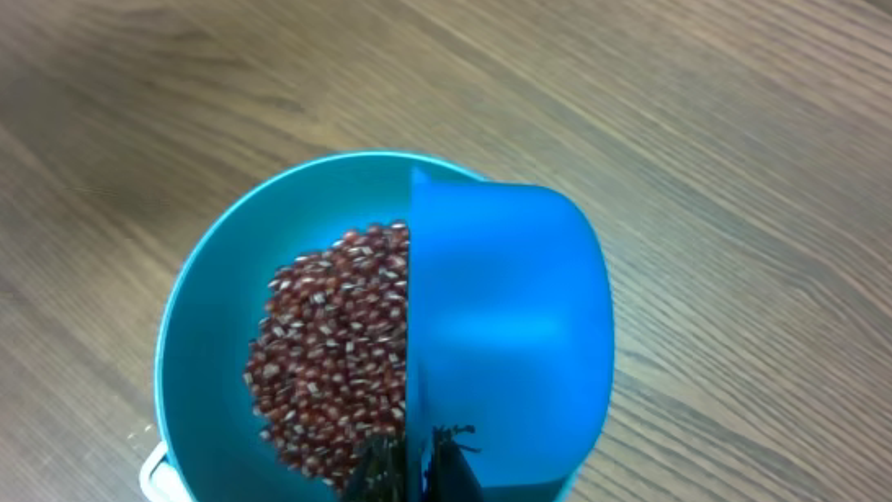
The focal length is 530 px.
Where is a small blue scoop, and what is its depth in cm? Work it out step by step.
Position in the image: (508, 368)
Endpoints: (408, 328), (612, 332)
Apparent size = √((612 − 408)² + (332 − 328)²) = 204 px
Actual size ≈ 4.6 cm
Distance from the camera = focal length × actual size ÷ apparent size = 530 × 4.6 ÷ 204 = 12.0 cm
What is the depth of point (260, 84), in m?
0.33
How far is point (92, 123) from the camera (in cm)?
33.0
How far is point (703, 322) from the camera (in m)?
0.29
